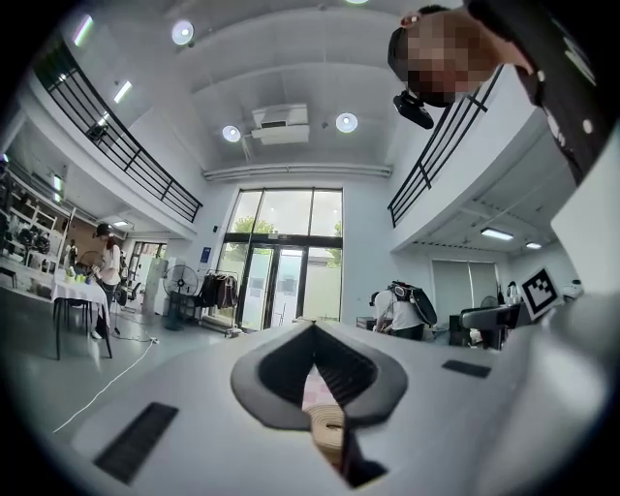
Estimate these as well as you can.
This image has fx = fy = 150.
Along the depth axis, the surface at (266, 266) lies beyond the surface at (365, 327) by 1.63 m.
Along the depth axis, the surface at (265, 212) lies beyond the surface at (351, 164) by 0.59 m.
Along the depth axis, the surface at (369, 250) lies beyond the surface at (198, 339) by 1.21 m.
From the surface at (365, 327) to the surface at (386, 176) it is 4.15 m.
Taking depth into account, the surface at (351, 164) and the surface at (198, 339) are 5.63 m apart.
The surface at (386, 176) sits 3.88 m from the camera.
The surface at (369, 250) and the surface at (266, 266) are 2.66 m apart.
